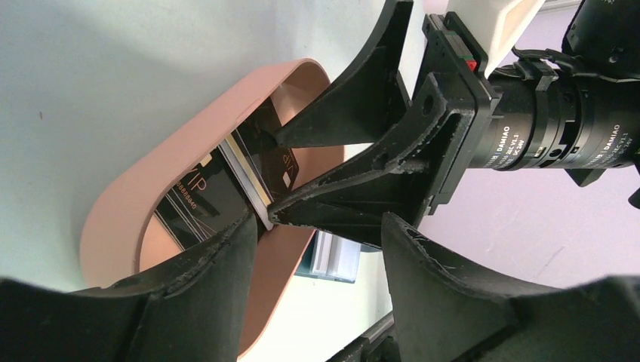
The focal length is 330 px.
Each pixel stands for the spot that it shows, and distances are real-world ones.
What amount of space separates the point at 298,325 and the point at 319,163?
0.149 metres

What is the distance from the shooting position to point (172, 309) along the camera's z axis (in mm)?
65

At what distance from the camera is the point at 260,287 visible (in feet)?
0.631

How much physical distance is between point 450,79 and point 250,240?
0.100 metres

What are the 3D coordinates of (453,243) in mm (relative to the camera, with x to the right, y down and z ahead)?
(325, 151, 792)

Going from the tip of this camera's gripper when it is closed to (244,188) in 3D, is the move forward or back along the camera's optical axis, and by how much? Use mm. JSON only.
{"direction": "forward", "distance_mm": 53}

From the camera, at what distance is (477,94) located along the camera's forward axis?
0.371 ft

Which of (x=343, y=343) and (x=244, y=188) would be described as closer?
(x=244, y=188)

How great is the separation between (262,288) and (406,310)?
0.110 meters

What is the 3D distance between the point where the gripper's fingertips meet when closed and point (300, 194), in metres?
0.025

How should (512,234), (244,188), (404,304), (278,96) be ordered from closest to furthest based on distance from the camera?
(404,304) < (244,188) < (278,96) < (512,234)

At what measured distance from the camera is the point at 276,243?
8.63 inches

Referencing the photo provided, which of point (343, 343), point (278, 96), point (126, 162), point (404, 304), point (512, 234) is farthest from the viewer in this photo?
point (512, 234)

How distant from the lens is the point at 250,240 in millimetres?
133

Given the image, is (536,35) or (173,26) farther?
(536,35)

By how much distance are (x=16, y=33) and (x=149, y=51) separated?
5.1 centimetres

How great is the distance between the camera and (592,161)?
0.168m

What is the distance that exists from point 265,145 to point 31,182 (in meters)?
0.128

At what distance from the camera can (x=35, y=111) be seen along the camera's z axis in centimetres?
11.8

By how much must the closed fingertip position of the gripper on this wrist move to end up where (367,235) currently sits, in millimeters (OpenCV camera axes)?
(28, 12, 34)

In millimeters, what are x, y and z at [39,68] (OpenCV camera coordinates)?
(-104, -42, 118)

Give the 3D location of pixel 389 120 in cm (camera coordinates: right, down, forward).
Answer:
(4.5, -4.2, 21.8)

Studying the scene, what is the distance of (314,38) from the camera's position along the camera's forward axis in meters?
0.305

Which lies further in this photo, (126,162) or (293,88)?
(293,88)

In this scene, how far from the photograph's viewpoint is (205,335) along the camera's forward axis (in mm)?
83

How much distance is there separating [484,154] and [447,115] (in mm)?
66

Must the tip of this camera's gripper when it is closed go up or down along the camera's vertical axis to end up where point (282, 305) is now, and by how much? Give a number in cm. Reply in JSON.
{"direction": "down", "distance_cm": 8.5}
